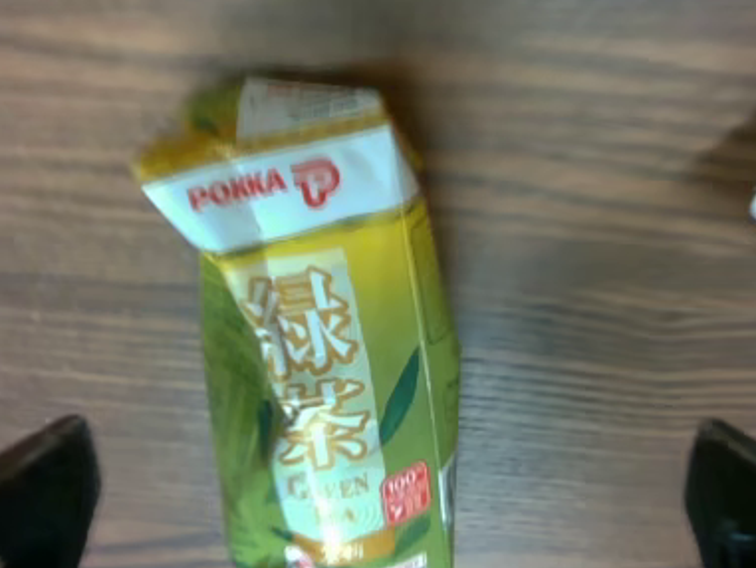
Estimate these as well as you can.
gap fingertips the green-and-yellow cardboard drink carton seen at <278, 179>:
5.5 centimetres
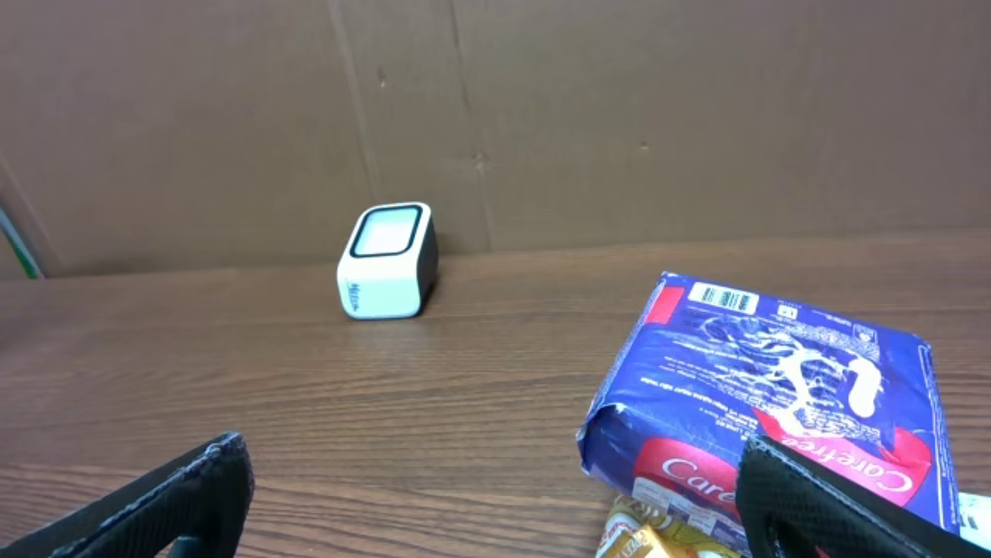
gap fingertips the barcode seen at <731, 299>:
21.3 centimetres
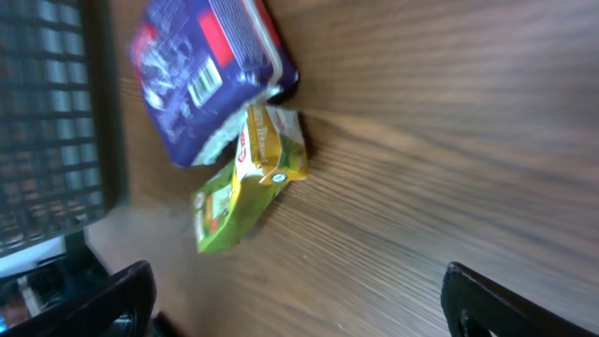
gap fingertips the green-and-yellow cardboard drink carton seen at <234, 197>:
11.2 centimetres
